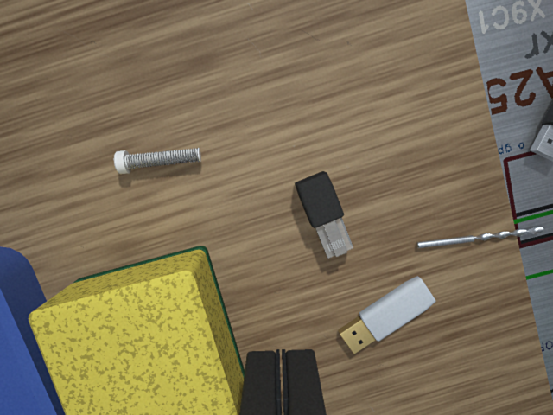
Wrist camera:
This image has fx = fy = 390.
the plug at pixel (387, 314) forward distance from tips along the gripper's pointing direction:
3.6 centimetres.
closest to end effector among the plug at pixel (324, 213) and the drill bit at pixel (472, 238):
The plug.
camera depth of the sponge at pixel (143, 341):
13.8 centimetres.
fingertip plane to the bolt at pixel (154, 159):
3.4 centimetres.
